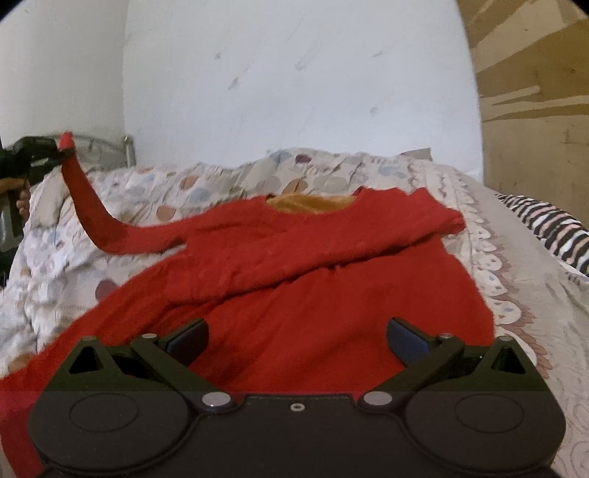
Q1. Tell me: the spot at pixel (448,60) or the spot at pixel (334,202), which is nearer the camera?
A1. It's the spot at pixel (334,202).

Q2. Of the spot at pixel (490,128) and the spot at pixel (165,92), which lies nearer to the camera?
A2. The spot at pixel (490,128) is the nearer one.

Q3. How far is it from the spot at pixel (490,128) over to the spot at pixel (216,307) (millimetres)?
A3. Roughly 1460 mm in a straight line.

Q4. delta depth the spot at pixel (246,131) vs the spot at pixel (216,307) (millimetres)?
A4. Around 1252 mm, I think.

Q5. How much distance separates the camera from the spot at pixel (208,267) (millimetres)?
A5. Estimated at 269 mm.

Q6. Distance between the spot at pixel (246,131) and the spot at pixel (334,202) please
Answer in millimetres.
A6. Somewhere around 1257 mm.

